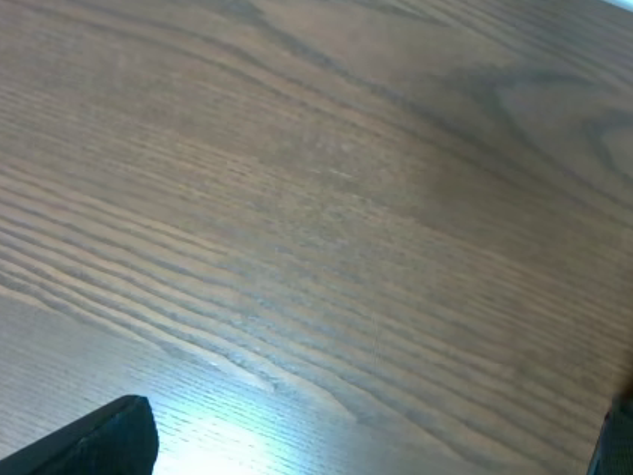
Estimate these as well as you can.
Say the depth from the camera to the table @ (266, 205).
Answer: 34.6 cm.
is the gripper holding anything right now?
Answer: No, the gripper doesn't appear to be holding anything.
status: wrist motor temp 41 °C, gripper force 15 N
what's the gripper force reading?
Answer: 15 N
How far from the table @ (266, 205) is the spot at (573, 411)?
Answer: 25.6 cm.
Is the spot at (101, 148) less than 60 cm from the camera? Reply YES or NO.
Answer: YES.
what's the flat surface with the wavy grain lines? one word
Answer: table
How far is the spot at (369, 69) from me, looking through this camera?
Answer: 35.4 cm.
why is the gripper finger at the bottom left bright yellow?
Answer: it's not yellow, it's black
